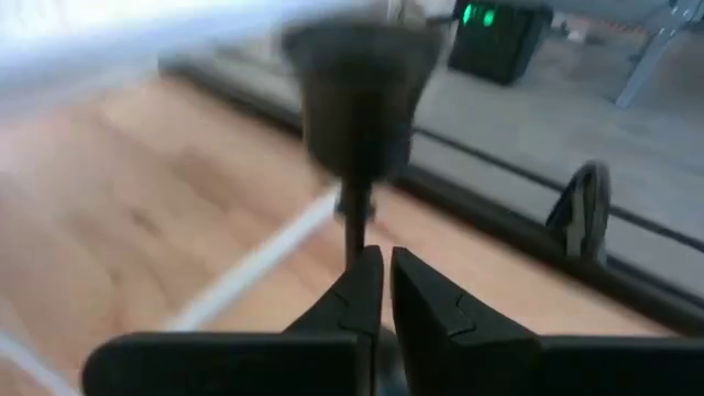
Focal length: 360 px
Can you tell me whether the spot at column 598, row 53 or the spot at column 271, row 290 is closer to the camera? Reply in plain English.
=> The nearer one is the spot at column 271, row 290.
I need to know which is nearer the camera, the spot at column 105, row 311 or the spot at column 400, row 208. Reply in plain English.
=> It's the spot at column 105, row 311.
please estimate depth for the spot at column 616, row 221
Reply in plain English.
=> It's 157.2 cm away.
Is the distance from the camera to the spot at column 380, row 224 greater than the distance to the spot at column 348, row 304?
=> Yes
If I drew a straight line from the spot at column 598, row 53 to the spot at column 400, row 208, how long would it be? Reply in plain English.
=> Straight line: 339.6 cm.
